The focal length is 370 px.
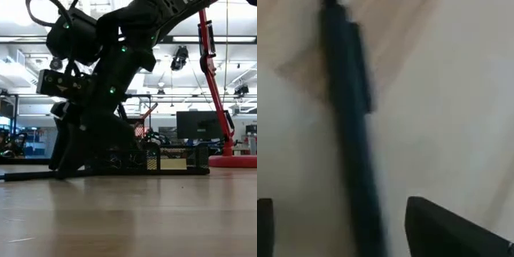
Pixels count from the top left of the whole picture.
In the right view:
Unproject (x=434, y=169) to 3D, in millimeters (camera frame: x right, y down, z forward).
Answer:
(16, 14, 132)

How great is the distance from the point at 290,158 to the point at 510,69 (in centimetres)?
9.1

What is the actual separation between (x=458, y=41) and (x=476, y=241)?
0.279ft

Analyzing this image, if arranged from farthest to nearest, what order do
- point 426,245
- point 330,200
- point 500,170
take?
1. point 500,170
2. point 330,200
3. point 426,245

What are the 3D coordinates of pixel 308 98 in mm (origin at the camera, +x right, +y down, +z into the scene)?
(-25, -10, 116)

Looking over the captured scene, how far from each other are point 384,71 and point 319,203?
0.049 meters

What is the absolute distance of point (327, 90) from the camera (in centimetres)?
11.9

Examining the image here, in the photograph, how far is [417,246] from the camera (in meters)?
0.098

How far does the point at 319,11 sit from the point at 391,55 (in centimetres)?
2.8

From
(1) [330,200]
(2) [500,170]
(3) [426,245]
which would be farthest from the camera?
(2) [500,170]

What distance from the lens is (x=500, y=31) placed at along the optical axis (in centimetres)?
15.4

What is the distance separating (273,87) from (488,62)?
81 millimetres

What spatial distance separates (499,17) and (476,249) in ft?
0.346

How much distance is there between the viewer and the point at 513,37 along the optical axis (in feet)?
0.512

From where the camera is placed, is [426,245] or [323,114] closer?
[426,245]

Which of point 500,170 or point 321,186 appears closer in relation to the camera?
point 321,186

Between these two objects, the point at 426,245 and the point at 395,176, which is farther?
the point at 395,176

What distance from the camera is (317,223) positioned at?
0.111 metres

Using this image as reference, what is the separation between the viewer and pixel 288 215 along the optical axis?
0.108m

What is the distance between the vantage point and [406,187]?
126mm

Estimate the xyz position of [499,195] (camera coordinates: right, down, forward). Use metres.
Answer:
(0.040, 0.024, 0.142)

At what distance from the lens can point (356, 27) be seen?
0.406ft

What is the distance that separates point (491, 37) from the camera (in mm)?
151
